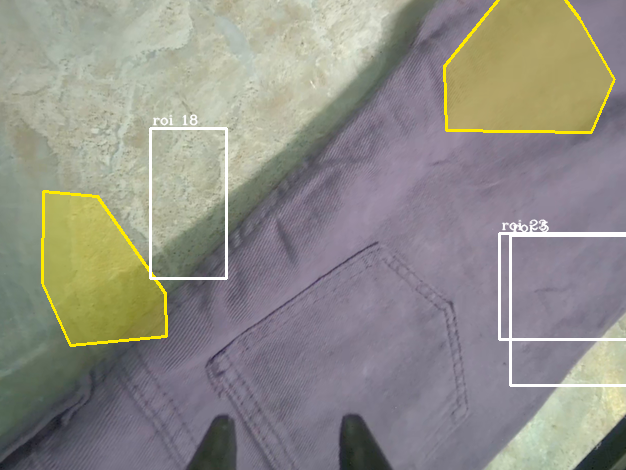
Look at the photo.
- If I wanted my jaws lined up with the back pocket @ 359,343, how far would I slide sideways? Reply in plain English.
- Should be 4.1 centimetres right.
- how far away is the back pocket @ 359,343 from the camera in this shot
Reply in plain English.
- That's 19.6 centimetres.
